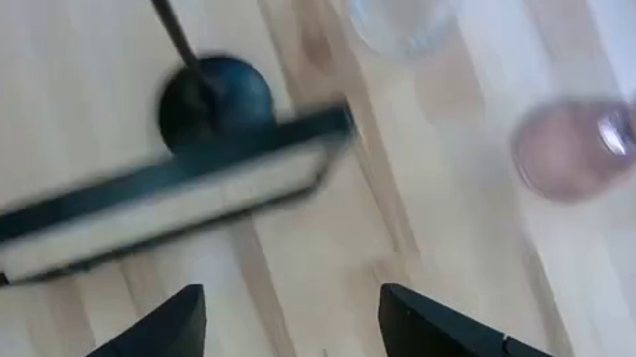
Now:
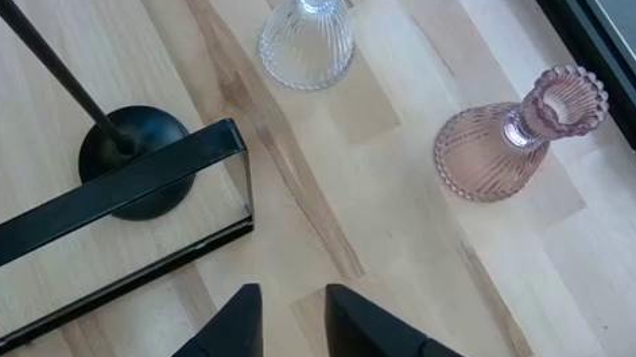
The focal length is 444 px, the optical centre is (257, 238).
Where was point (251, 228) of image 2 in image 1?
[314, 189]
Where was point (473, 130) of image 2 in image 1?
[563, 127]
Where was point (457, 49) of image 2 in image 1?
[563, 30]
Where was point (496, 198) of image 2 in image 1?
[571, 199]
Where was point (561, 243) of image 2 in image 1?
[629, 253]
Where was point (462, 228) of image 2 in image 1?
[528, 223]
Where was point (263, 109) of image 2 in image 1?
[343, 70]
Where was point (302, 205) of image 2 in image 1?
[368, 175]
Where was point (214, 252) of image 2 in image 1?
[274, 207]
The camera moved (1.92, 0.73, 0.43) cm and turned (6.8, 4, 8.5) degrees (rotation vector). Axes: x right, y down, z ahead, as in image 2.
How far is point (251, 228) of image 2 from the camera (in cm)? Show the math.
In image 1: (314, 189)
Lens distortion: small
With the camera's turn undone = (314, 189) rotated by (-6.8, -4, -8.5) degrees = (279, 236)
Disparity in x = 279 - 251 = 28 px
Pixels from centre = 279 - 257 = 22 px
Depth = (focal length * move right - pixels from centre * move ahead) / disparity = (444 * 1.92 - 22 * 0.43) / 28 = (852.48 - 9.46) / 28 = 843.02 / 28 = 30.1 cm
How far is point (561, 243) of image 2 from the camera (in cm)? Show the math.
In image 1: (629, 253)
Lens distortion: too large to triangulate
Estimated depth ≈ 30.3 cm
